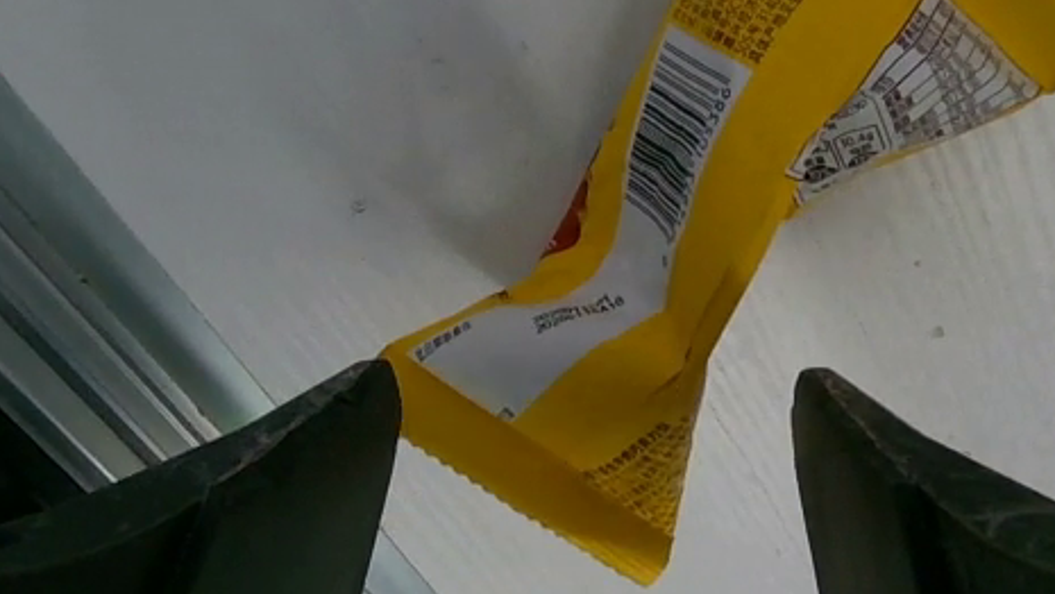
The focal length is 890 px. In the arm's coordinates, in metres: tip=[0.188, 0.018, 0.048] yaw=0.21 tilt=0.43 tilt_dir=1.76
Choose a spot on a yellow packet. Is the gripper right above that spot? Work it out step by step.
Yellow packet: pixel (858, 17)
Spot straight below the gripper: (592, 356)
Error right in the image ≈ 0.043 m
Error up in the image ≈ 0.056 m
Image right, in the arm's axes = (cos(yaw), sin(yaw)) = (cos(0.21), sin(0.21)) = (0.978, 0.208)
Image up, in the arm's axes = (-sin(yaw), cos(yaw)) = (-0.208, 0.978)
Move = error right · image right + error up · image up = 0.043 · (0.978, 0.208) + 0.056 · (-0.208, 0.978) = (0.030, 0.064) m
Goal = tip + move = (0.188, 0.018) + (0.030, 0.064) = (0.218, 0.082) m
Length of the move = √(0.030² + 0.064²) = 0.071 m
Lined up (within 0.02 m)? 0.071 ≥ 0.02, so no
